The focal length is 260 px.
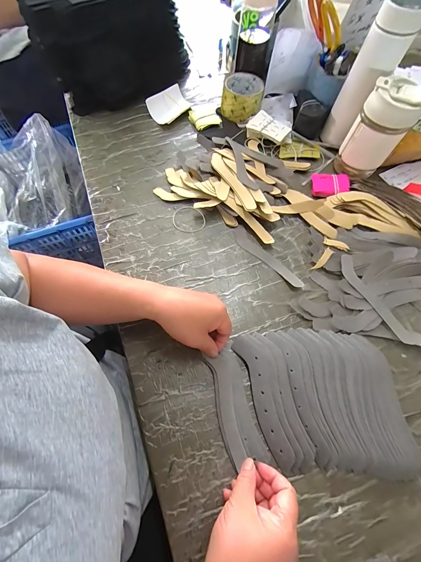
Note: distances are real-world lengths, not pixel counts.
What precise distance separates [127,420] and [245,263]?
0.968 feet

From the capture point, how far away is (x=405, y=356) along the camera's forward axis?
1.350ft

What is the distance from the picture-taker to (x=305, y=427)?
357 millimetres

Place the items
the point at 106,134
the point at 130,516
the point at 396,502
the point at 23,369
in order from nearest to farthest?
the point at 23,369, the point at 130,516, the point at 396,502, the point at 106,134

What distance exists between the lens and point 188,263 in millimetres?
450

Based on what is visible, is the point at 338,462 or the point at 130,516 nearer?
the point at 130,516

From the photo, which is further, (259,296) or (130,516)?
(259,296)

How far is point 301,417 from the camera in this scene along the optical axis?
362mm

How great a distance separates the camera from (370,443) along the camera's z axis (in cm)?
34.3

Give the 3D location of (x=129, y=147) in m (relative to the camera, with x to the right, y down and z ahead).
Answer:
(-0.180, -0.296, 0.547)

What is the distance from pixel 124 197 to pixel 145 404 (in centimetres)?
36.8

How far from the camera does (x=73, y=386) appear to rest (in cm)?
23.6

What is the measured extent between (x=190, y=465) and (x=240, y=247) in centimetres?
32.5

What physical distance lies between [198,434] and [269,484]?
0.095 m

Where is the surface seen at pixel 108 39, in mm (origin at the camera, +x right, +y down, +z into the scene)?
(-212, -497, 497)

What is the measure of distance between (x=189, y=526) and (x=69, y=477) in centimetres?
19.3

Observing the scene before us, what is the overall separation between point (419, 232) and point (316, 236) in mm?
174

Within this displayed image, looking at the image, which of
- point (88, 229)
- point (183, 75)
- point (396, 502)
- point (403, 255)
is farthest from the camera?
point (88, 229)

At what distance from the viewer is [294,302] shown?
1.381 feet

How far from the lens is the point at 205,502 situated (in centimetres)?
32.8

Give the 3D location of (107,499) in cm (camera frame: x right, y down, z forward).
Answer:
(-9.0, 18.5, 22.8)

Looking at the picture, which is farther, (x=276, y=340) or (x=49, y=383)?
(x=276, y=340)

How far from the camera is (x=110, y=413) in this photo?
0.270m
